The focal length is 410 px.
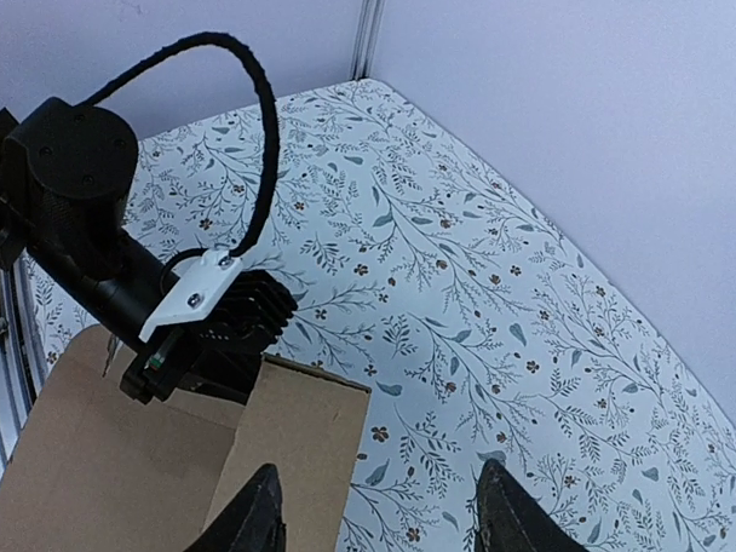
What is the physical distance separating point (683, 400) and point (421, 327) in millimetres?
408

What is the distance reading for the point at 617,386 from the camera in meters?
0.453

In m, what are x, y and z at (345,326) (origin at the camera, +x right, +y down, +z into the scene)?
(-0.024, 0.055, 0.449)

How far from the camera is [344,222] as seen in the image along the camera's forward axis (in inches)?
21.19

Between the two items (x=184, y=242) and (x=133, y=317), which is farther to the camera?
(x=184, y=242)

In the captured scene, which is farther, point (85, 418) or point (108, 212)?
point (85, 418)

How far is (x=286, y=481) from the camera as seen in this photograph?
7.19 inches

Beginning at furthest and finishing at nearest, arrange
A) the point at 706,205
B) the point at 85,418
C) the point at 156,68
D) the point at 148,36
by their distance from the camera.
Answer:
1. the point at 156,68
2. the point at 148,36
3. the point at 706,205
4. the point at 85,418

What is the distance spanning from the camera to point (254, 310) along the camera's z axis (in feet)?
0.569

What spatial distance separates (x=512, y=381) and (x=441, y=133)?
464mm

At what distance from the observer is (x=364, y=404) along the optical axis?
0.209 meters

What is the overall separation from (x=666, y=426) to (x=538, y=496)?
23.2 centimetres

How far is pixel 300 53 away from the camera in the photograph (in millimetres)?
707

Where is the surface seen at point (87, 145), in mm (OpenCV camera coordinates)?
(-134, -61, 159)

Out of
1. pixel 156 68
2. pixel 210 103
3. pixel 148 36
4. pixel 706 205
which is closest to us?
pixel 706 205

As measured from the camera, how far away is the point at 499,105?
605mm

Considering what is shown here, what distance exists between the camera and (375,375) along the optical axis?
0.419m

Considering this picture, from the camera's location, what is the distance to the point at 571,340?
1.592ft

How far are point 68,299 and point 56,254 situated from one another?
0.263 metres

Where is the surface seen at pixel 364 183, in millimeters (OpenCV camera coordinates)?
(-5, -135, 591)

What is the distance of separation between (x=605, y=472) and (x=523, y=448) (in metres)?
0.116

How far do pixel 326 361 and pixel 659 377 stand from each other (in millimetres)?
460

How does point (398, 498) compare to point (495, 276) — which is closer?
point (398, 498)
